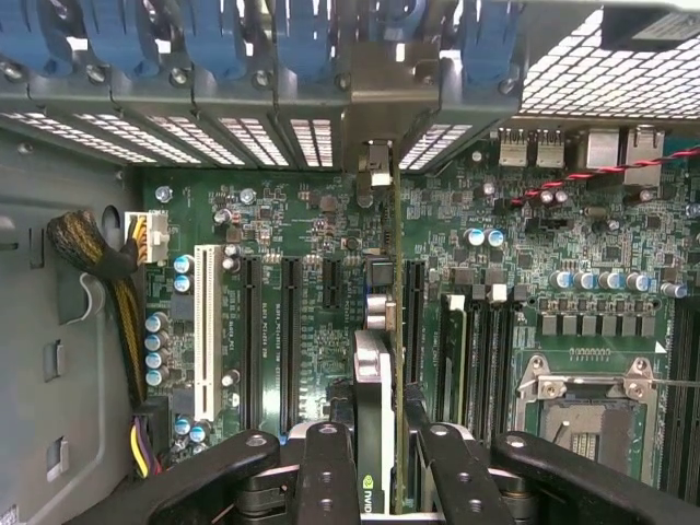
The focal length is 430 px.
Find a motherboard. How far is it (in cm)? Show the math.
Pixel: (536, 303)
Opposite edges: (146, 291), (673, 316)
Span in pixels = √((673 − 146)² + (316 − 291)²) = 528 px
Real span ≈ 27.4 cm
Distance = focal length × real span ÷ span in pixels = 430 × 27.4 ÷ 528 = 22.3 cm
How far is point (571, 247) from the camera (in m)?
0.221
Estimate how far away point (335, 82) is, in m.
0.106
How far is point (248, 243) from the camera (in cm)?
21.7
